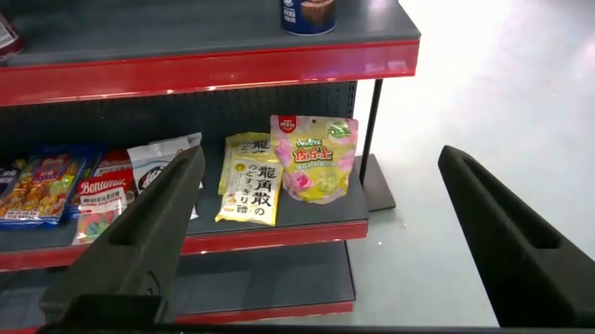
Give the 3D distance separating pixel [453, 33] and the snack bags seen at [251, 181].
Approx. 1997mm.
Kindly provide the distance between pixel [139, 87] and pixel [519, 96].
Approx. 1989mm.
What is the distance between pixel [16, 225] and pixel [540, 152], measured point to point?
Approx. 1964mm.
